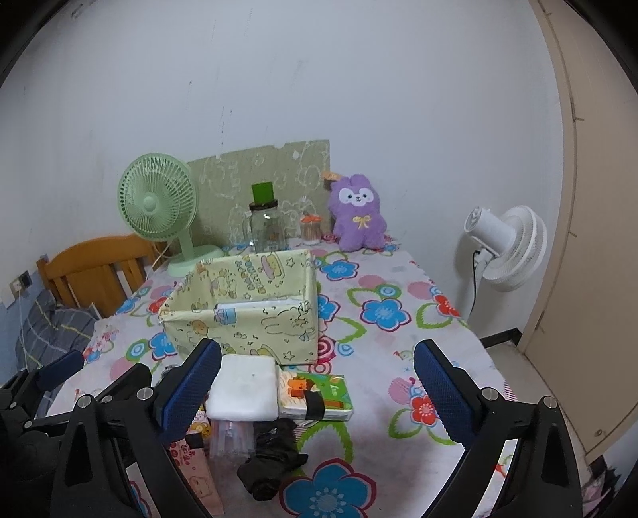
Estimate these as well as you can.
Query: Please compare the spot at pixel (431, 126) and the spot at pixel (365, 283) and say which is nearer to the camera.
Result: spot at pixel (365, 283)
Query: Distance of the spot at pixel (440, 232) from the lens in centimetres? Number only.
Result: 75.8
Query: Estimate the distance that separates the spot at pixel (376, 371) and the spot at pixel (361, 140). Give it in centimetres. Number only.
Result: 60.3
Query: Distance of the spot at pixel (523, 231) from the lens in centimetres? Number only.
Result: 51.9
Query: Give the 3D distance separating the spot at pixel (431, 126) and the spot at pixel (440, 232). Give it in centimetres. Number only.
Result: 35.7
Query: Along the viewing direction, how far away is the spot at pixel (331, 389) in centimetres? Number only.
Result: 23.0
